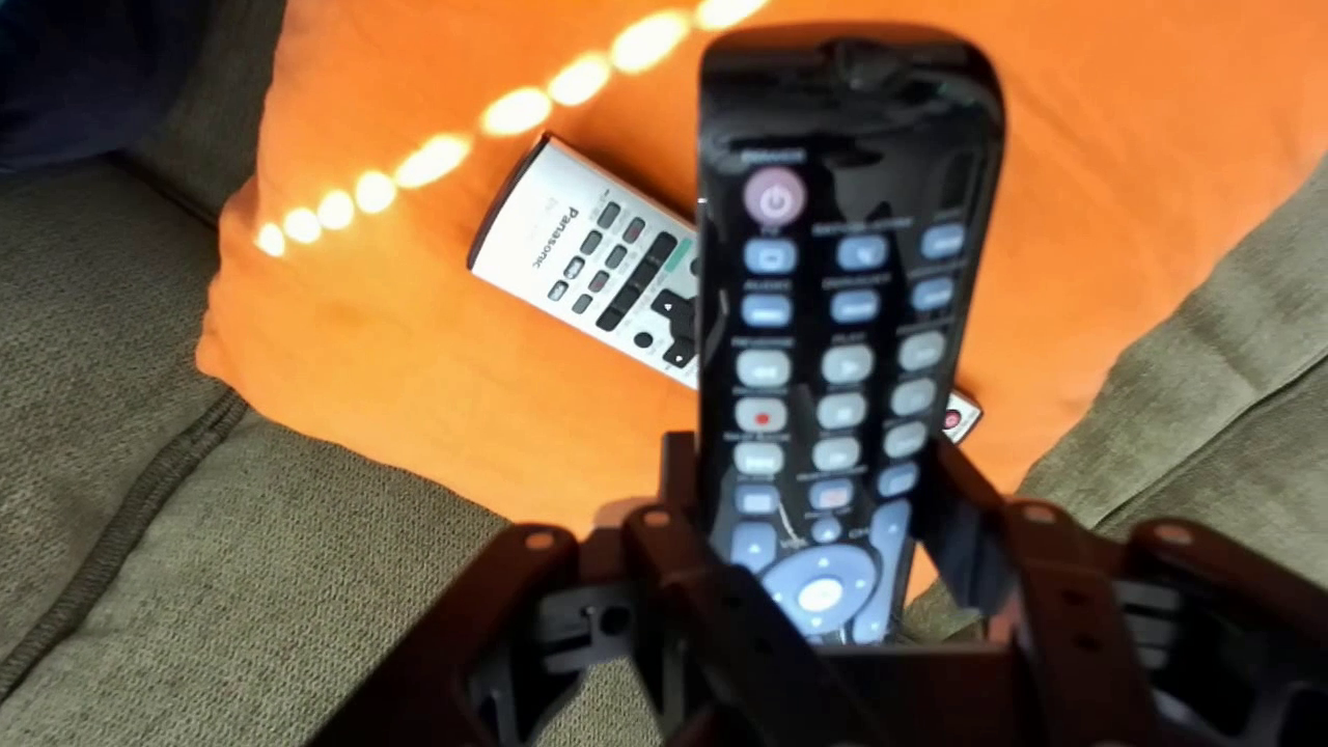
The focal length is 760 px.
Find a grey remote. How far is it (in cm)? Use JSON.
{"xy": [565, 249], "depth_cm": 23.5}
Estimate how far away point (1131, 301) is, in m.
0.279
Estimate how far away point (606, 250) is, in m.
0.235
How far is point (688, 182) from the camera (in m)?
0.242
